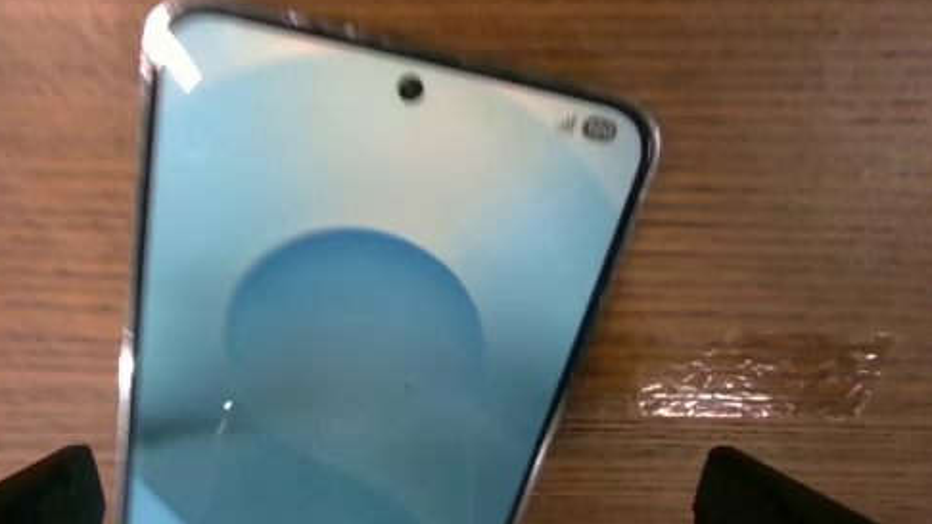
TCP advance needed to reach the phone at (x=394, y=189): 17 millimetres
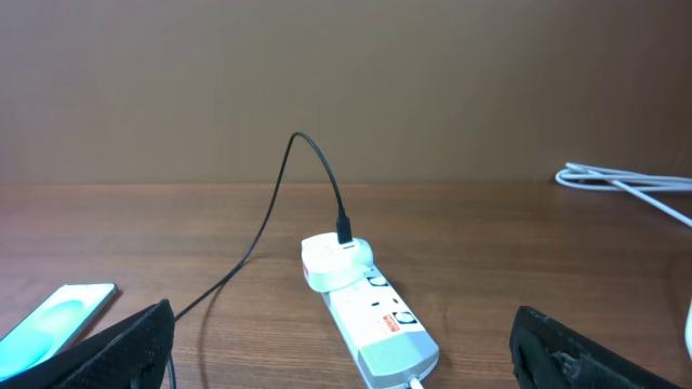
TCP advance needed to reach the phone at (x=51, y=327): 178 millimetres
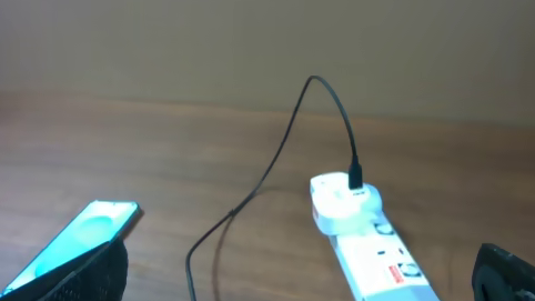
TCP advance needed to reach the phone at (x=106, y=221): 258 millimetres
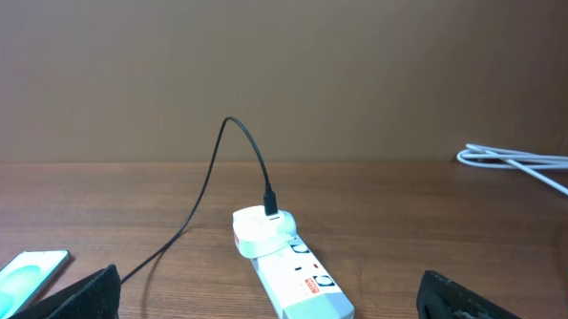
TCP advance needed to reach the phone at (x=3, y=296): 169 millimetres
